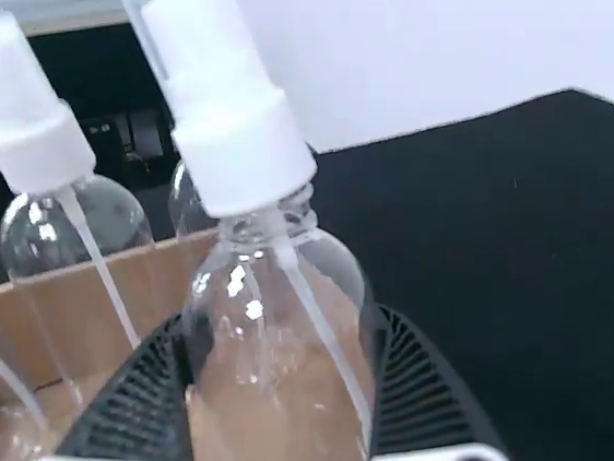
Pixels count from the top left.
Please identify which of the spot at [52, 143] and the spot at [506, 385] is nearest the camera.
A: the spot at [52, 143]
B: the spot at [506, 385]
A
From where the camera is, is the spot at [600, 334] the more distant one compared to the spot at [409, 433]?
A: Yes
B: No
A
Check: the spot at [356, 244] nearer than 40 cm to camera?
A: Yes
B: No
A
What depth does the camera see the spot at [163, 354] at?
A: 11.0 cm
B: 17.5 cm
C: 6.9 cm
A
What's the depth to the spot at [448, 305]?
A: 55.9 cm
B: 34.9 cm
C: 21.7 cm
C
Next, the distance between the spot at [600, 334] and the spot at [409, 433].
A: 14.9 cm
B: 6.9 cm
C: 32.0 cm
A
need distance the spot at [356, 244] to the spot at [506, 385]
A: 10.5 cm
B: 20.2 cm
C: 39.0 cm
A
